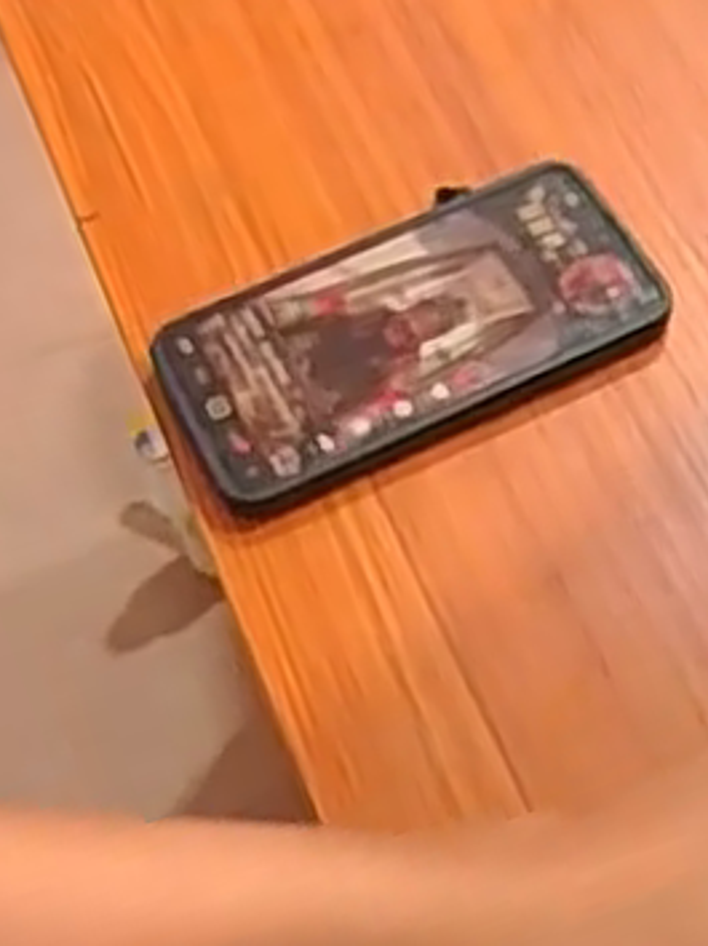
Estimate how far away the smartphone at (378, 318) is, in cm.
55.9
